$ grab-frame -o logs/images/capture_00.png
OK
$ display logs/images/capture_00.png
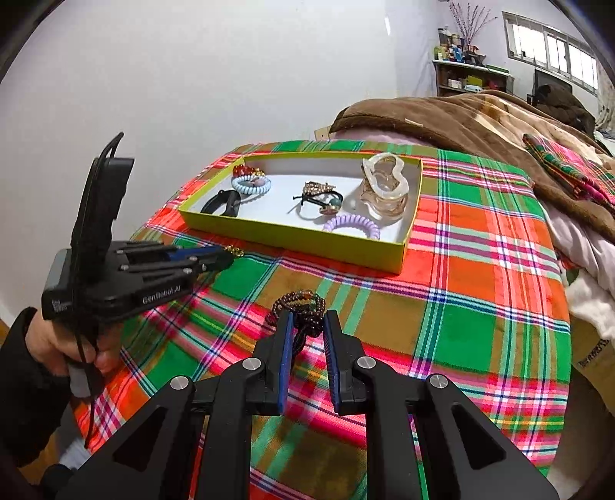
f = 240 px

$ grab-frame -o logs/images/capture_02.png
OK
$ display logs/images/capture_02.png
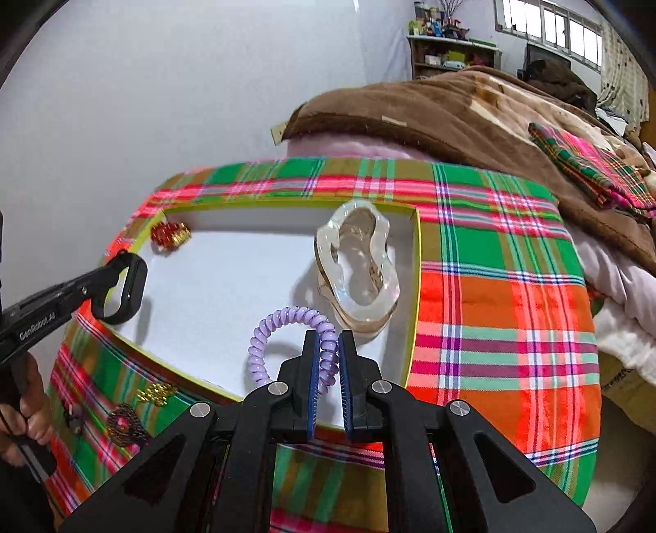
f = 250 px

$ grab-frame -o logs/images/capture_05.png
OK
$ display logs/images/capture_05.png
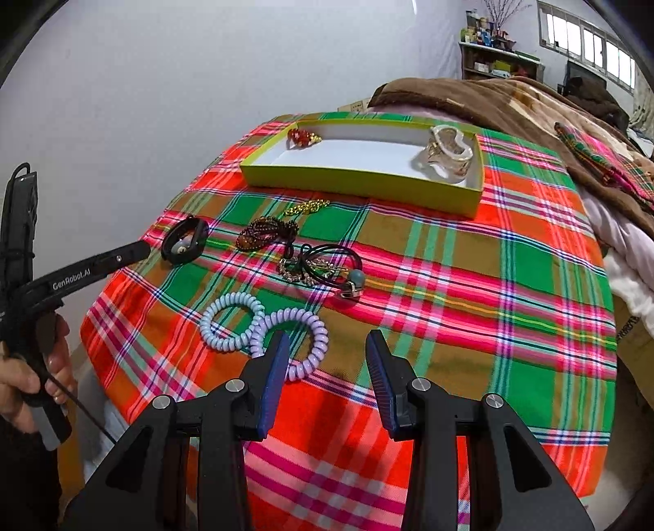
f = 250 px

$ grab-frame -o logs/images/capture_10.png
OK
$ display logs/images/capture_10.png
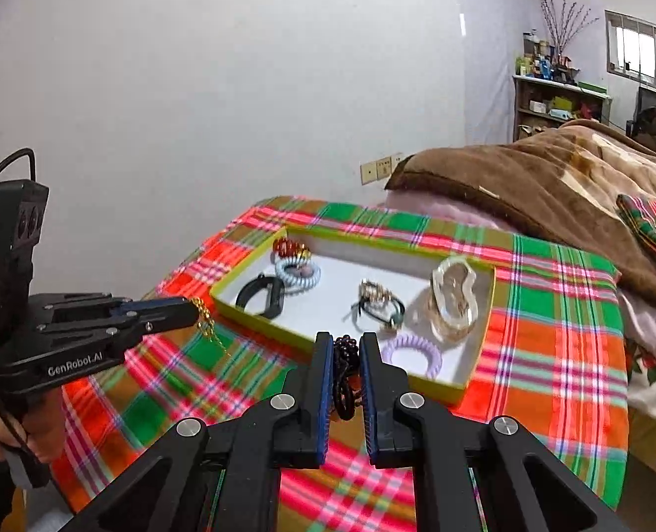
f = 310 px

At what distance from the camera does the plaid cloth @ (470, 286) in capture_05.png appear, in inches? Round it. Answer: 7 inches
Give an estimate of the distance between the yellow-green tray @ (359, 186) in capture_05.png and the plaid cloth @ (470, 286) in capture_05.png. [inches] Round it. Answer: 5 inches
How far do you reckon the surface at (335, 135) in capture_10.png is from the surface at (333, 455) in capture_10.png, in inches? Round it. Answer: 44 inches
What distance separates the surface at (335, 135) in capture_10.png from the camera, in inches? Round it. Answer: 44 inches
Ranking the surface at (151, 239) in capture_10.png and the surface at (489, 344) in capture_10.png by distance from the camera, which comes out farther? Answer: the surface at (151, 239) in capture_10.png
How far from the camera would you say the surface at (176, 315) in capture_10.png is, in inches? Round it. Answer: 7 inches
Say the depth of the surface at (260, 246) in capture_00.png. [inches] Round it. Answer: 9 inches
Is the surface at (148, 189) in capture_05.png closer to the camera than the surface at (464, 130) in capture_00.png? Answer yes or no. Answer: no
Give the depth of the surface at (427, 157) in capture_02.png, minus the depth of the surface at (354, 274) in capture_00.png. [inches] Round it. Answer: 4 inches
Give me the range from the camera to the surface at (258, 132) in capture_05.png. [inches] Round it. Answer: 17 inches
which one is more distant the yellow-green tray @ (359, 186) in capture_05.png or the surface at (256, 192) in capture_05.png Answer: the surface at (256, 192) in capture_05.png
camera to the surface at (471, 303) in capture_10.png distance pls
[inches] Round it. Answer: 10 inches
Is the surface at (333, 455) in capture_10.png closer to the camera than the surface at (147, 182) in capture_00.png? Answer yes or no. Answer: yes
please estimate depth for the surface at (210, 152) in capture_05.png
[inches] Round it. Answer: 32 inches
